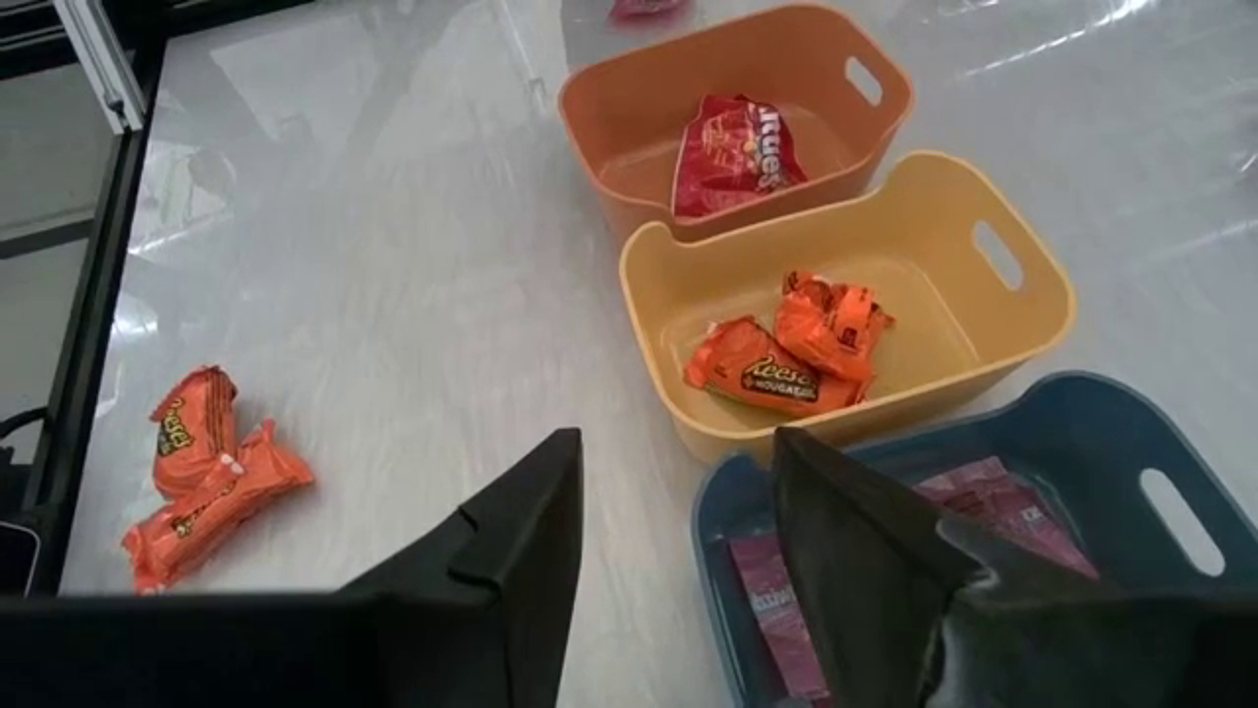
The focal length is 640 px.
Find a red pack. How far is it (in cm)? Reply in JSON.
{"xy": [734, 152], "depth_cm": 32.8}
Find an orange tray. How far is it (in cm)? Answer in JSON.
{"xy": [612, 109], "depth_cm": 34.1}
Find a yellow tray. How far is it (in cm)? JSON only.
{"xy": [1023, 295], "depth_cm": 24.6}
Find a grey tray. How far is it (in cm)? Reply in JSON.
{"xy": [1160, 472], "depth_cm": 20.7}
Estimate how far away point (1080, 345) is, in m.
0.281
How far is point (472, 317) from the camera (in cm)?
32.3
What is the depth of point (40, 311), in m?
0.357
